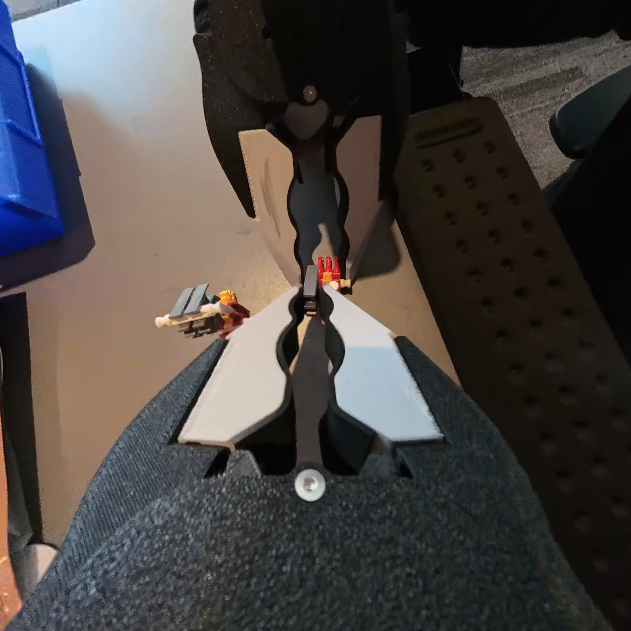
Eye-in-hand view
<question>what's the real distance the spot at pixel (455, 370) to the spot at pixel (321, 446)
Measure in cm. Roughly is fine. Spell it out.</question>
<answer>Eleven centimetres</answer>
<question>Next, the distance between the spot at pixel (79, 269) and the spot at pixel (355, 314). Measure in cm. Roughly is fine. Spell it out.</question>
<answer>Twenty-three centimetres</answer>
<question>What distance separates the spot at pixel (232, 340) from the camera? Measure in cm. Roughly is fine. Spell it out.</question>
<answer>Nine centimetres</answer>
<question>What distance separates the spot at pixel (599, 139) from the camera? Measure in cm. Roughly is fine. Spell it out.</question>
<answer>Twenty-two centimetres</answer>
